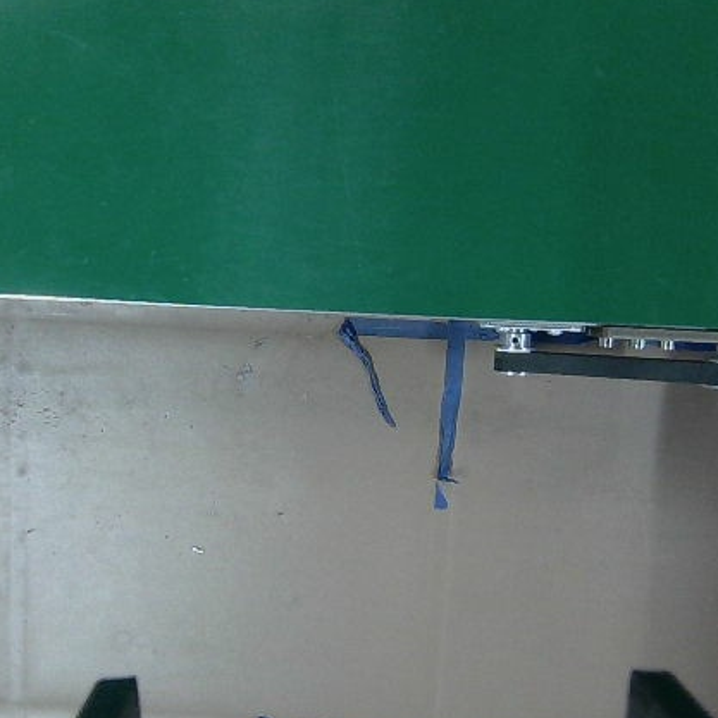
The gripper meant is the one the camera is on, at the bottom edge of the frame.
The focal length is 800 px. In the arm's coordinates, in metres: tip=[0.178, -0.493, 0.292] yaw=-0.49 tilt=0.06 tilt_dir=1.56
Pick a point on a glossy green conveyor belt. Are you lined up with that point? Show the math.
Glossy green conveyor belt: pixel (555, 155)
Where the gripper would land: (358, 476)
Offset right in the picture ≈ 0.092 m
Offset up in the picture ≈ 0.158 m
Picture right, in the arm's axes = (cos(yaw), sin(yaw)) = (cos(-0.49), sin(-0.49)) = (0.882, -0.471)
Picture up, in the arm's axes = (-sin(yaw), cos(yaw)) = (0.471, 0.882)
Move = offset right × picture right + offset up × picture up = 0.092 × (0.882, -0.471) + 0.158 × (0.471, 0.882) = (0.156, 0.096) m
New position = tip + move = (0.178, -0.493) + (0.156, 0.096) = (0.334, -0.397) m
Distance to move = √(0.156² + 0.096²) = 0.183 m
Lined up (within 0.02 m)? 0.183 ≥ 0.02, so no
